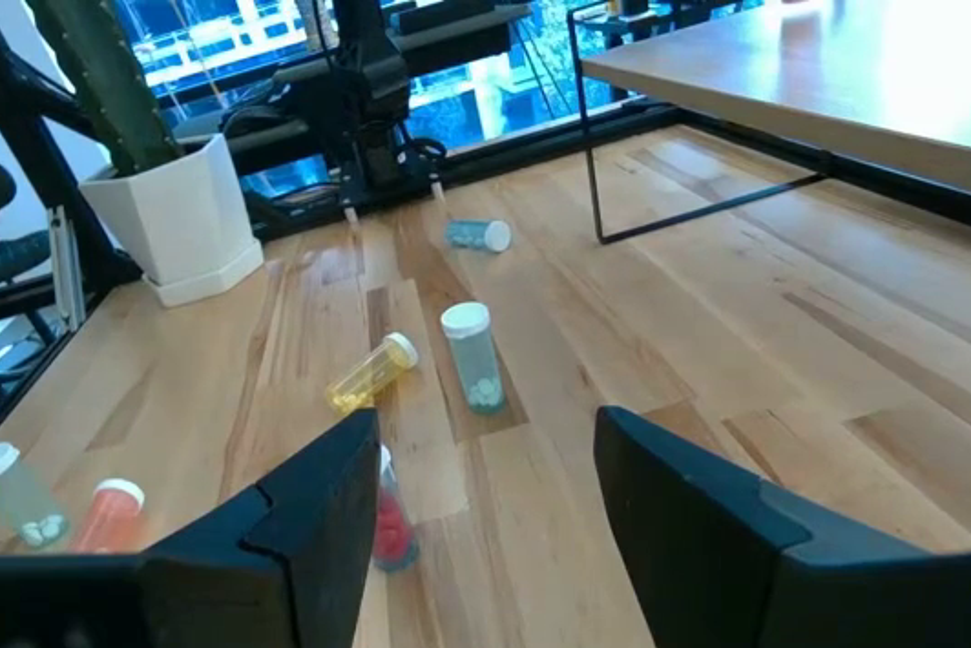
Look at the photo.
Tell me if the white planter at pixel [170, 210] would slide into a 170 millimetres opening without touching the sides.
yes
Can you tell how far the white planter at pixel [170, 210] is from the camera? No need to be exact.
555 millimetres
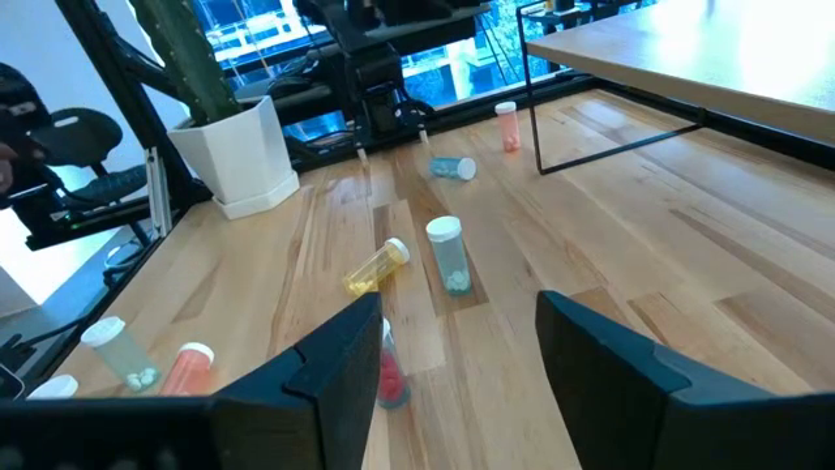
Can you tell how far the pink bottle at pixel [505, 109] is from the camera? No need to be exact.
573 millimetres
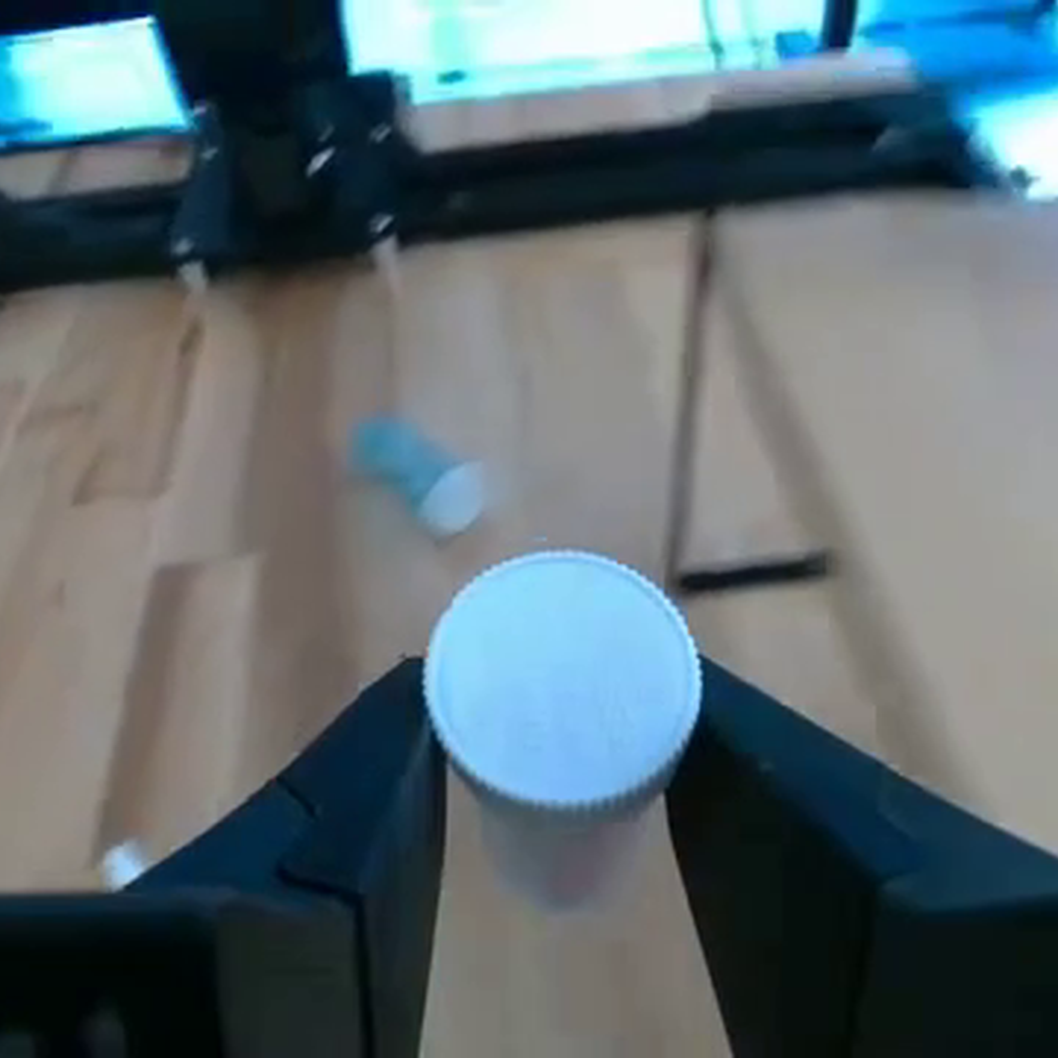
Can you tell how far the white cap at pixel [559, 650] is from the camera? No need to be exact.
88 millimetres
